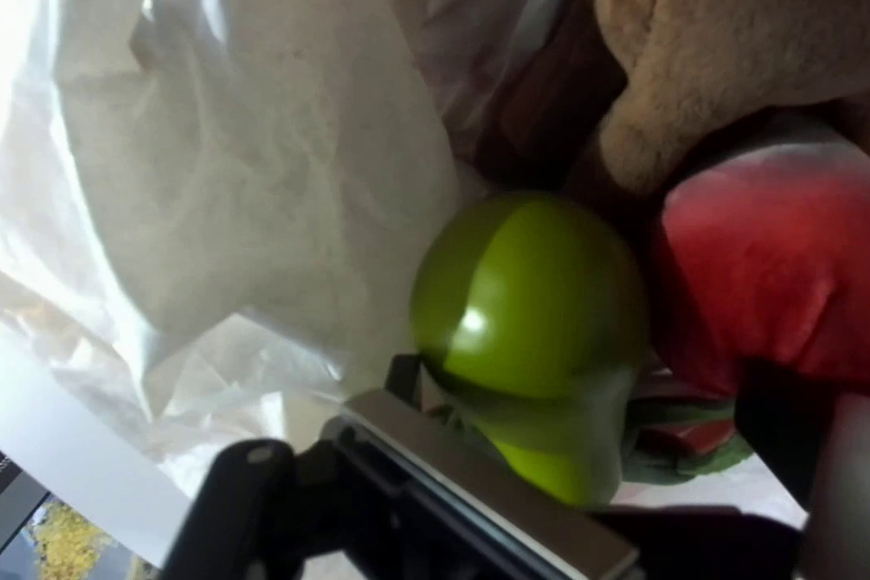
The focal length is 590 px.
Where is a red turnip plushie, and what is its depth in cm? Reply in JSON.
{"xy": [805, 257], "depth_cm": 12.6}
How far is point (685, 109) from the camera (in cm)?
13.3
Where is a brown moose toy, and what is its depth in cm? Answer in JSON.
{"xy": [725, 72], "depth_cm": 12.4}
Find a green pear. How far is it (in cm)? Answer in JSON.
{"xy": [528, 297], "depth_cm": 13.0}
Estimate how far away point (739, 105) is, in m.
0.131
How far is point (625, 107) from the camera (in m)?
0.142
